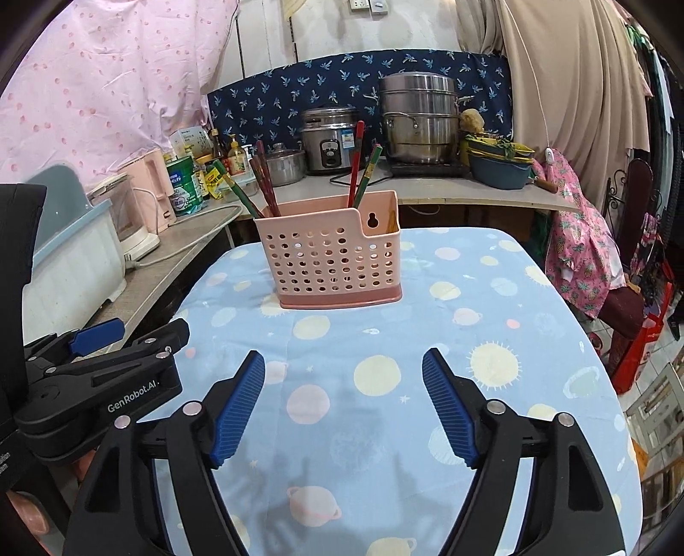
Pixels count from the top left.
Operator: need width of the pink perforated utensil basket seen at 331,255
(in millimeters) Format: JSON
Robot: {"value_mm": 178}
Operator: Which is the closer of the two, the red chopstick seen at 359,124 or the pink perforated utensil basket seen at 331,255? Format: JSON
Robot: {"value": "red chopstick"}
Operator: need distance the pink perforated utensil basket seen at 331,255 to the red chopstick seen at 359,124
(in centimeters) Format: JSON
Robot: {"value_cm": 16.9}
